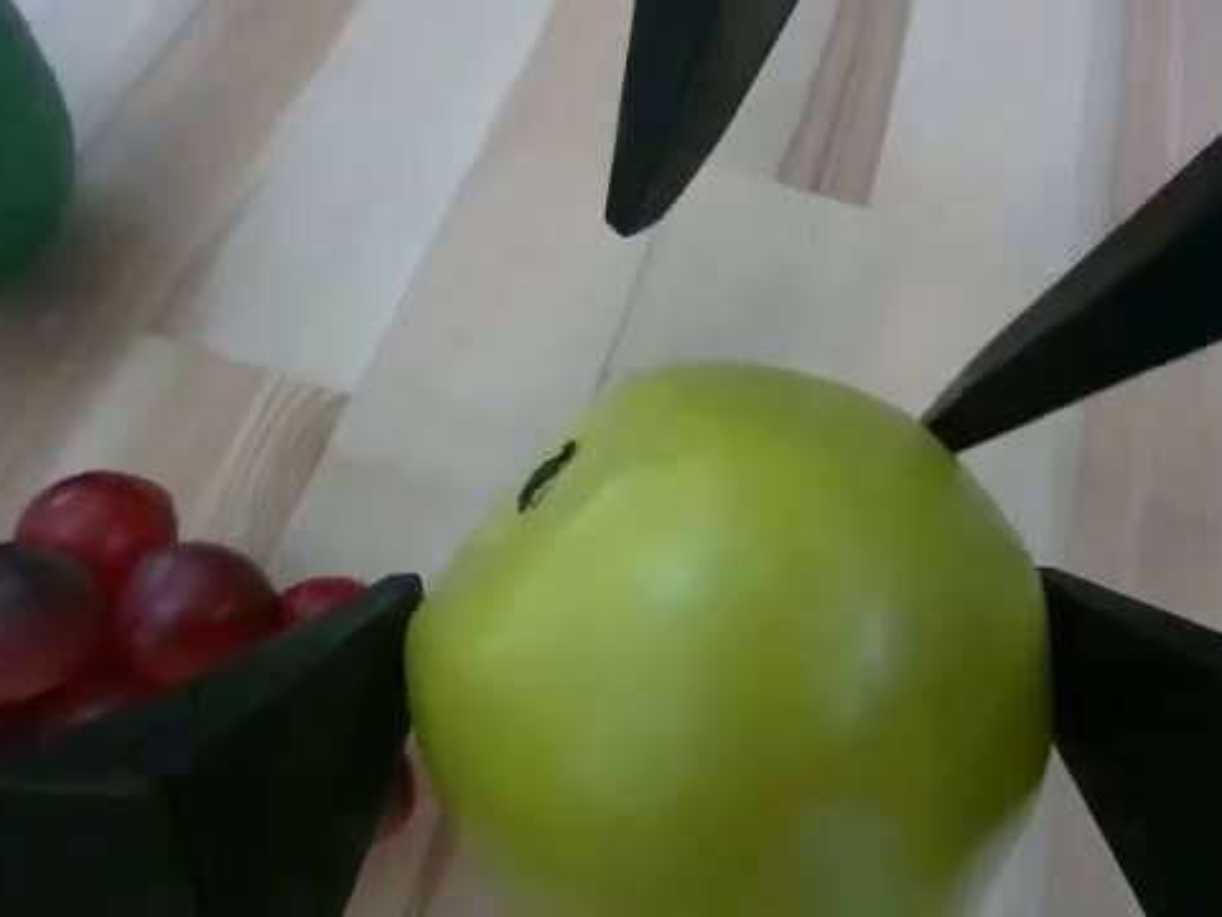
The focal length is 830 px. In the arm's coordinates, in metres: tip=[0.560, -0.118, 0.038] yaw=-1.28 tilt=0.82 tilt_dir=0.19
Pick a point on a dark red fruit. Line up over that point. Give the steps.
Dark red fruit: pixel (1, 615)
Going straight down, the gripper lands at: (719, 610)
Offset right in the image ≈ -0.081 m
Offset up in the image ≈ -0.007 m
Image right, in the arm's axes = (cos(yaw), sin(yaw)) = (cos(-1.28), sin(-1.28)) = (0.287, -0.958)
Image up, in the arm's axes = (-sin(yaw), cos(yaw)) = (0.958, 0.287)
Move = offset right · image right + offset up · image up = -0.081 · (0.287, -0.958) + (-0.007) · (0.958, 0.287) = (-0.030, 0.076) m
Target = tip + move = (0.560, -0.118) + (-0.030, 0.076) = (0.530, -0.042) m
Length of the move = √((-0.030)² + 0.076²) = 0.082 m
Lined up to begin with (within 0.02 m)? 0.082 ≥ 0.02, so no
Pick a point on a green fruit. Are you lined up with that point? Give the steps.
Green fruit: pixel (729, 632)
Going straight down, the gripper lands at: (719, 610)
Offset right in the image ≈ -0.006 m
Offset up in the image ≈ -0.013 m
Image right, in the arm's axes = (cos(yaw), sin(yaw)) = (cos(-1.28), sin(-1.28)) = (0.287, -0.958)
Image up, in the arm's axes = (-sin(yaw), cos(yaw)) = (0.958, 0.287)
Move = offset right · image right + offset up · image up = -0.006 · (0.287, -0.958) + (-0.013) · (0.958, 0.287) = (-0.014, 0.002) m
Target = tip + move = (0.560, -0.118) + (-0.014, 0.002) = (0.546, -0.116) m
Length of the move = √((-0.014)² + 0.002²) = 0.014 m
Lined up (within 0.02 m)? 0.014 < 0.02, so yes
